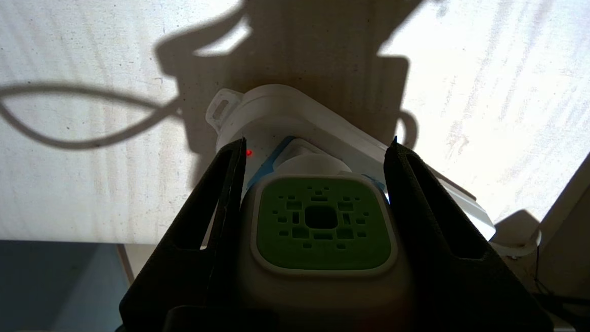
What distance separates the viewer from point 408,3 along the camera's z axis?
15.4 cm

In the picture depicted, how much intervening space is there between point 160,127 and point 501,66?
0.619ft

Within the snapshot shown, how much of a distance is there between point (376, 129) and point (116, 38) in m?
0.144

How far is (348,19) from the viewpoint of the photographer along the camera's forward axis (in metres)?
0.156

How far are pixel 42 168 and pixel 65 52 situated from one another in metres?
0.079

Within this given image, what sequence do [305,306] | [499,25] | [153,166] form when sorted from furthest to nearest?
1. [153,166]
2. [499,25]
3. [305,306]

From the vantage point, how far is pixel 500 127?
197mm

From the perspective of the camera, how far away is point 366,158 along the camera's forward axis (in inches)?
5.98

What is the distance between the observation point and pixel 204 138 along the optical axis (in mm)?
189

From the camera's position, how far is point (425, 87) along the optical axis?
0.179 m

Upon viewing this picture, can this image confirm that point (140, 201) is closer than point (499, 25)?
No

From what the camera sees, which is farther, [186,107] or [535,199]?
[535,199]

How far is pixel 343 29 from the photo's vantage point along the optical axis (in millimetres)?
159

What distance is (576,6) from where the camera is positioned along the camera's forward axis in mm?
162

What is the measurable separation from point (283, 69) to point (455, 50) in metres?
0.089

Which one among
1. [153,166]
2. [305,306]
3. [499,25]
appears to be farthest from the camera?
[153,166]

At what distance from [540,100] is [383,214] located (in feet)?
0.532

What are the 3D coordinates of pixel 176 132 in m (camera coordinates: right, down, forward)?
(-0.067, -0.019, 0.185)

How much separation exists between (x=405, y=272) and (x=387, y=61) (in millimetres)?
122

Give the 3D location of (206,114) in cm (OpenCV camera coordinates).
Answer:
(-4.9, -2.9, 17.9)

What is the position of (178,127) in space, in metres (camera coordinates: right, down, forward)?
(-0.066, -0.022, 0.184)

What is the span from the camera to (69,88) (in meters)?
0.167

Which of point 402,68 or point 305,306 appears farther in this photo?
point 402,68
